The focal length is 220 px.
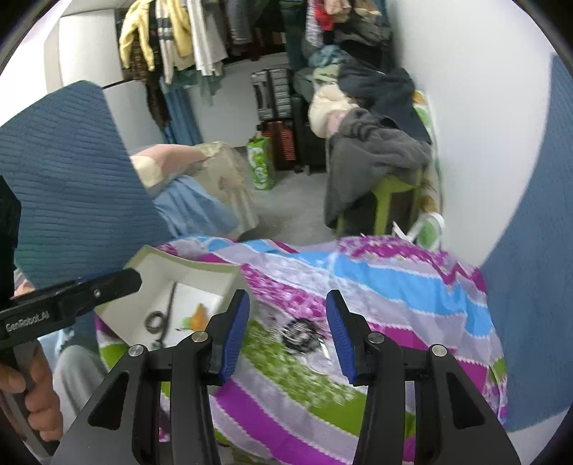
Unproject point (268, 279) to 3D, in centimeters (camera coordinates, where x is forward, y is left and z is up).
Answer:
(40.2, 3.0, -7.6)

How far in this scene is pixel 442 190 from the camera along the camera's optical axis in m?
0.666

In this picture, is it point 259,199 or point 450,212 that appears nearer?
point 450,212

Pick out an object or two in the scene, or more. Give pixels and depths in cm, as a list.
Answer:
- shallow white cardboard box (160,272): 42.0 cm
- striped purple-green cloth (394,286): 33.9 cm
- dark tangled jewelry (301,334): 31.2 cm

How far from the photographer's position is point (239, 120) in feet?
6.669

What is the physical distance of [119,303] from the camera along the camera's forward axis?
31.8 cm

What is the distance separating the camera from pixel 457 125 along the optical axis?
0.465 metres

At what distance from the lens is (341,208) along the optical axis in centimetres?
83.4

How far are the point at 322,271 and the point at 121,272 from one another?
1.083ft

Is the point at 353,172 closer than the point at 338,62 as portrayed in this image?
Yes

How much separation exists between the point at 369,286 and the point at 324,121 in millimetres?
977

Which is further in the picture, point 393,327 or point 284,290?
point 284,290

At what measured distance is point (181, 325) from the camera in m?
0.352

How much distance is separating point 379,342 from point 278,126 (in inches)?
64.33

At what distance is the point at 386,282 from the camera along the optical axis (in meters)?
0.349

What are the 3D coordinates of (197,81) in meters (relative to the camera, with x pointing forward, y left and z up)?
(1.416, 0.748, 1.347)

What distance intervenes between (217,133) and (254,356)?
2433mm

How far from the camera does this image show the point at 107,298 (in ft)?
0.360
